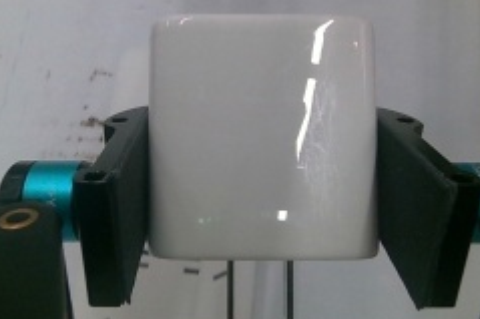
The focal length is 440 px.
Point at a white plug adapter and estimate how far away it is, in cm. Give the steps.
Position in the image: (262, 121)
Edge pixels: (263, 17), (263, 259)
Size in the image = 259 - 17 = 242 px
Real size: about 5.4 cm
Depth = focal length * real size / size in the image = 440 * 5.4 / 242 = 9.8 cm
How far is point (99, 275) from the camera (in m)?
0.08
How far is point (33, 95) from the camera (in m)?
0.28
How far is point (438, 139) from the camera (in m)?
0.25
